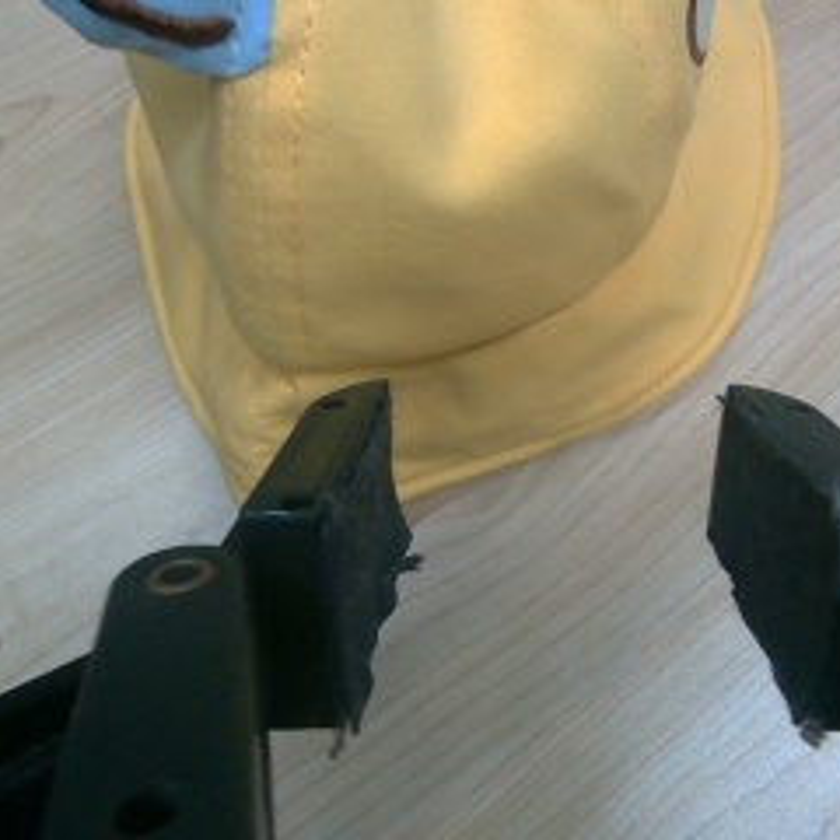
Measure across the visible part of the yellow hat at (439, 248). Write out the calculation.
True size: about 16.9 cm
Opposite edges: (141, 248), (761, 248)
Apparent size = 761 - 141 = 620 px
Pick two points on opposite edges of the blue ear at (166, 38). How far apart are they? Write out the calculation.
True size: about 2.4 cm
Opposite edges: (85, 38), (267, 38)
Apparent size = 267 - 85 = 182 px
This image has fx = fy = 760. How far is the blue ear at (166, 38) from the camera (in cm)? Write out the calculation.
Depth = focal length * true size / apparent size = 760 * 2.4 / 182 = 10.0 cm
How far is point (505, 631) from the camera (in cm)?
17.9
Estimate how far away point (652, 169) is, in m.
0.149
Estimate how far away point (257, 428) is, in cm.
16.1
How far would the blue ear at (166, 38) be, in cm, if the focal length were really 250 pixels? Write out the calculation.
Depth = focal length * true size / apparent size = 250 * 2.4 / 182 = 3.3 cm
